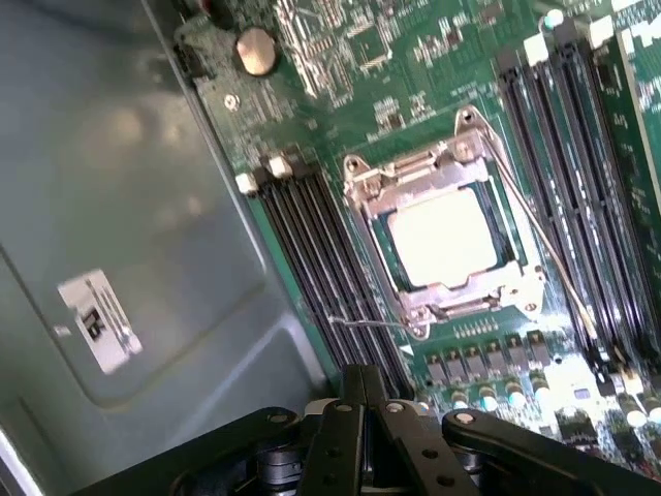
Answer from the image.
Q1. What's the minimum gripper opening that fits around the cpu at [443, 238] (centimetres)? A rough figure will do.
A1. 4 cm.

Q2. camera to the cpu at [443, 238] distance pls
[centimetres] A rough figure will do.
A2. 19 cm.

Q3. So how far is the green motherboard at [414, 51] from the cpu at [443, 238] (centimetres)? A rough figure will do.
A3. 8 cm.

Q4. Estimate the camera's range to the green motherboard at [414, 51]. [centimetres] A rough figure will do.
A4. 18 cm.

